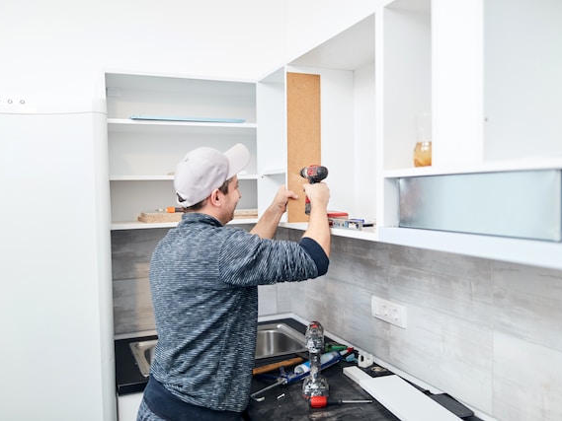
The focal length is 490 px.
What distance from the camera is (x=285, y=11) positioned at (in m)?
2.84

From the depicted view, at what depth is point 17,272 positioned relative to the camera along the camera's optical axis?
6.05 ft

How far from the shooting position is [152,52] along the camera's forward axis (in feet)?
8.41

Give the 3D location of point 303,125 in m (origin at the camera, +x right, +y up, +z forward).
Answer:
(0.09, 0.34, 1.96)

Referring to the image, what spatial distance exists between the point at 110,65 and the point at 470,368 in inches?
83.4

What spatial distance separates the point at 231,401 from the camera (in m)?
1.54

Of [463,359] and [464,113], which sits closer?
[464,113]

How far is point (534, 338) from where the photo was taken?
4.24 ft

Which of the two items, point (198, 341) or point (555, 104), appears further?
point (198, 341)

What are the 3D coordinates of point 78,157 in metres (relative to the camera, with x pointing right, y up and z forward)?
(-0.78, 0.21, 1.89)

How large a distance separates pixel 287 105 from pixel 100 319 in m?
1.12

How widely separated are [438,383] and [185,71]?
6.43 ft

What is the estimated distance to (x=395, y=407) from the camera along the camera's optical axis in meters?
1.48

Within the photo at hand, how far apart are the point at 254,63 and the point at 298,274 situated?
1693 millimetres

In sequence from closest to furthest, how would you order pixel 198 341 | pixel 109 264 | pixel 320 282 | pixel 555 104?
pixel 555 104
pixel 198 341
pixel 109 264
pixel 320 282

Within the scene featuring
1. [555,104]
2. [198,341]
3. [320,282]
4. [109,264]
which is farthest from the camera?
[320,282]

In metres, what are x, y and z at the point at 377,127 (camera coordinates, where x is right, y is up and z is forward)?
(0.28, 0.24, 1.39)

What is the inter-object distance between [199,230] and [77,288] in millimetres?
678

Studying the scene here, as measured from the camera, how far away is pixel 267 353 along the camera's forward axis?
261 centimetres

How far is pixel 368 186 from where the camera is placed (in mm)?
1949

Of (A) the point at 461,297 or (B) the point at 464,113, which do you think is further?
(A) the point at 461,297

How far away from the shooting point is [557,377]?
1232mm

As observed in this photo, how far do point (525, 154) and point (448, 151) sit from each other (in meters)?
0.16
